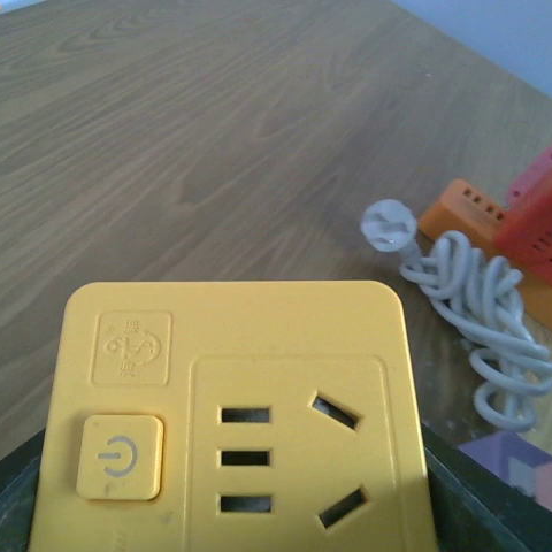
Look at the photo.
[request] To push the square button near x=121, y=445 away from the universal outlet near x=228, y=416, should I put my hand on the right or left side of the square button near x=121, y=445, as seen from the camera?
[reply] Right
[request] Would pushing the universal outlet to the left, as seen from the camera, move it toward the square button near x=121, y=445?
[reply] Yes
